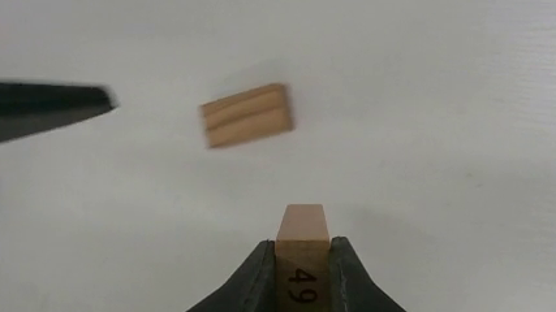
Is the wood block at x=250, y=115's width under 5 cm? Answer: Yep
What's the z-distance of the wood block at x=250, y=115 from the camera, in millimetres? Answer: 323
